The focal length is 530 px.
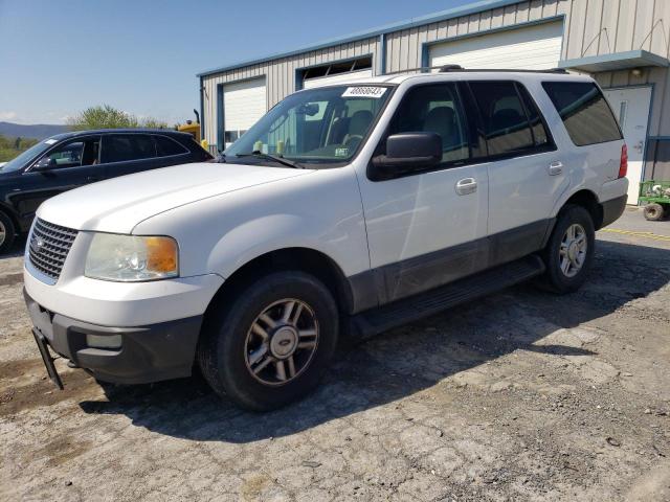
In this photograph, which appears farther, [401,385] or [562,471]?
[401,385]

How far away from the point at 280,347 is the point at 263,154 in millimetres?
1459

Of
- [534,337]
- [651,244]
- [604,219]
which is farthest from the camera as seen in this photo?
[651,244]

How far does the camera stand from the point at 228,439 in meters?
2.83

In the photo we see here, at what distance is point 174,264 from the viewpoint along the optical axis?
2.61 metres

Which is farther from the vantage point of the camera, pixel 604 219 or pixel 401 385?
pixel 604 219

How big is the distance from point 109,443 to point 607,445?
258 cm

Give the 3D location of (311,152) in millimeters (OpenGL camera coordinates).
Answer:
(-157, 661, -3570)

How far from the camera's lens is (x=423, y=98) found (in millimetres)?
3756

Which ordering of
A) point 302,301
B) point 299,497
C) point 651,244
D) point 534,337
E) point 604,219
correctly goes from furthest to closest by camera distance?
point 651,244, point 604,219, point 534,337, point 302,301, point 299,497

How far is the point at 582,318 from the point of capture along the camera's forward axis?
4.54 meters

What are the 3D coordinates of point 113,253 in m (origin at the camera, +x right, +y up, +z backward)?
(-1.10, -0.01, -2.64)

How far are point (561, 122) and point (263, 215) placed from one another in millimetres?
3190

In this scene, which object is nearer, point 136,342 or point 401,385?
point 136,342

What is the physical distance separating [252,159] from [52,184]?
18.1 ft

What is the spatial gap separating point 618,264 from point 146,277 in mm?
5503

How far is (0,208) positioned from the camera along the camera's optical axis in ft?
25.2

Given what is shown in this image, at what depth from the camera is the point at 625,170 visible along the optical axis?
552 cm

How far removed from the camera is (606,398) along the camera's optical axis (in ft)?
10.4

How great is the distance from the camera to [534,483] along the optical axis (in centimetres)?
241

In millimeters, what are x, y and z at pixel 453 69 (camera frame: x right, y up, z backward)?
(943, 1441, -4238)

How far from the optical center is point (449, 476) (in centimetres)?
248

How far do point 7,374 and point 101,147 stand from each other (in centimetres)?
536
